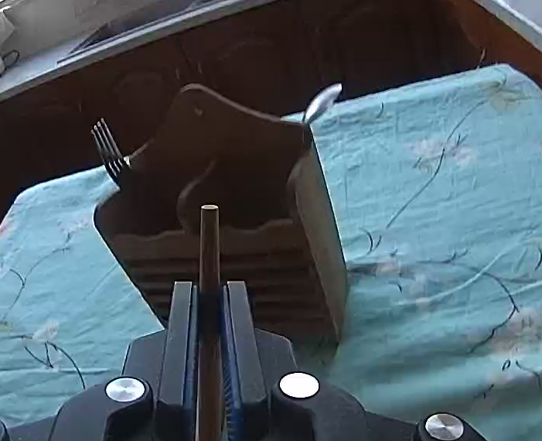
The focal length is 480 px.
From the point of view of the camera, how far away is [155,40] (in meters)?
1.272

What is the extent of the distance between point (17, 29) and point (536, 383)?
2211mm

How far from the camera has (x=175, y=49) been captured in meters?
1.288

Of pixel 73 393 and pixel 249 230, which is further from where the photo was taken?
pixel 73 393

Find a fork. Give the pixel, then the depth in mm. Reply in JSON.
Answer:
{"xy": [109, 144], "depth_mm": 333}

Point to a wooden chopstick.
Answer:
[209,336]

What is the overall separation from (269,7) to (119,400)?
1.274 meters

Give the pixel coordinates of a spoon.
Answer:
(322,102)

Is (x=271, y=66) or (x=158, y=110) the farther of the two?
(x=158, y=110)

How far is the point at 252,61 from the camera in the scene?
4.270 feet

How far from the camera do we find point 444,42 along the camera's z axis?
3.681 feet

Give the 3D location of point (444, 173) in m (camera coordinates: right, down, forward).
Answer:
(0.172, -0.043, 0.448)

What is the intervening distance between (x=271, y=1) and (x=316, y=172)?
1.040 metres

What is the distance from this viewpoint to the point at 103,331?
1.382 ft

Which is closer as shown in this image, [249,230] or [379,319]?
[249,230]

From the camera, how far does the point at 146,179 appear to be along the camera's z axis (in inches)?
13.56

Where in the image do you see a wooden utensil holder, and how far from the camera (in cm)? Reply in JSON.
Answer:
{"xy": [241, 230], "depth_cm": 29.3}

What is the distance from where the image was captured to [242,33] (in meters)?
1.250

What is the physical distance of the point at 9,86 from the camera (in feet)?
4.632

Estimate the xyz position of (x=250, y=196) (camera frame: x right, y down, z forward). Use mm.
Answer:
(-14, -16, 324)

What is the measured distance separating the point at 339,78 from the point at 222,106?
1.080 m
